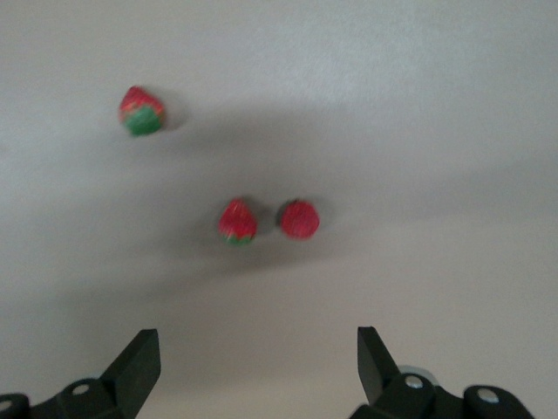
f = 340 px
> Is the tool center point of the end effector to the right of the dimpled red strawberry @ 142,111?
yes
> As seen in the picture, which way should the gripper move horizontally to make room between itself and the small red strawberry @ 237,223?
right
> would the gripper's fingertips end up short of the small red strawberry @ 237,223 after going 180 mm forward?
no
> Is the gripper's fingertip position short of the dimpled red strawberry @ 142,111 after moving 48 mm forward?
yes
